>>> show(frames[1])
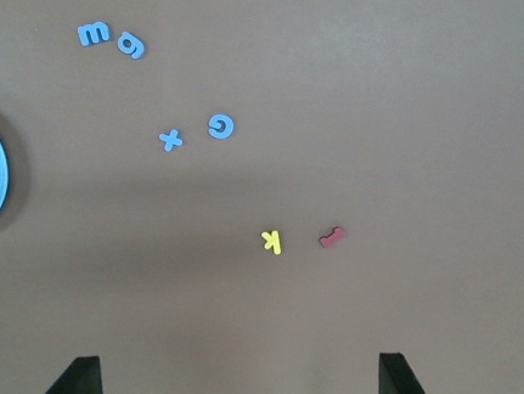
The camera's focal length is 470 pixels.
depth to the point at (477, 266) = 64.8 cm
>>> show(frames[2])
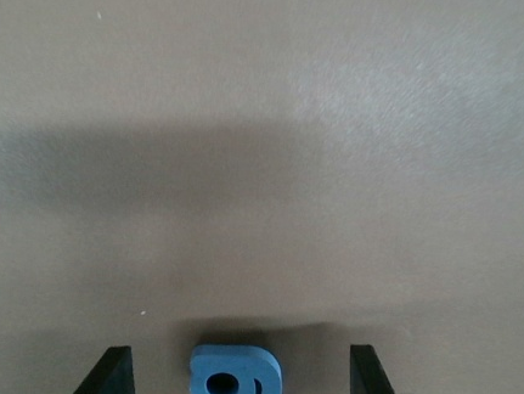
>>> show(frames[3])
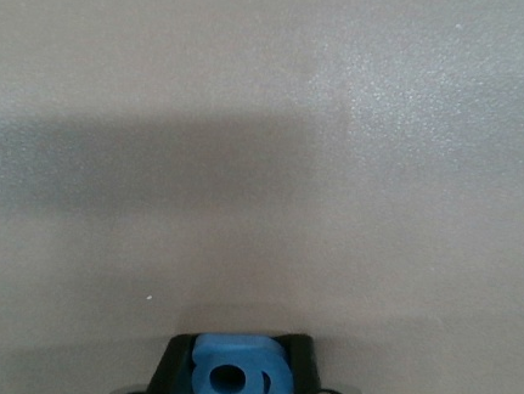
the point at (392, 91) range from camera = 14.6 cm
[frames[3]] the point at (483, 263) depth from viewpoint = 15.3 cm
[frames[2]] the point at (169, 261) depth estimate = 17.0 cm
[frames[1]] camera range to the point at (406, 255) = 64.7 cm
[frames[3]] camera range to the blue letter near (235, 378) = 15.6 cm
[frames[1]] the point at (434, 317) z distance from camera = 66.5 cm
